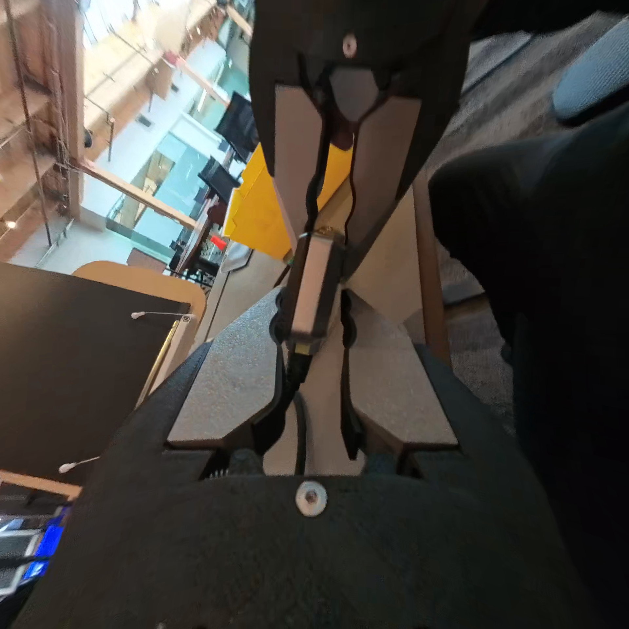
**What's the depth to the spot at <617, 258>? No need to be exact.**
~20 cm.

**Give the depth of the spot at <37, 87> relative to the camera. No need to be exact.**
~379 cm.

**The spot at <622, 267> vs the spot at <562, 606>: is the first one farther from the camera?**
Yes.

